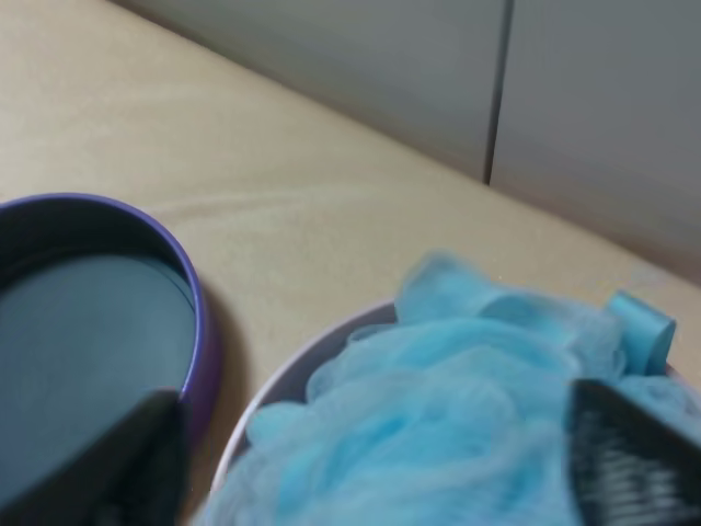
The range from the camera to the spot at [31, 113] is 36 cm.
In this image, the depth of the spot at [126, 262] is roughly 31 cm.
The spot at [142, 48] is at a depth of 38 cm.
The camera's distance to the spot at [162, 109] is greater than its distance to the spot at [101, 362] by 7 cm.
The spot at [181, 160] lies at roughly 34 cm from the camera.
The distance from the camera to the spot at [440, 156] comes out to 35 cm.
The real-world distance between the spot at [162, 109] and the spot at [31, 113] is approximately 7 cm.
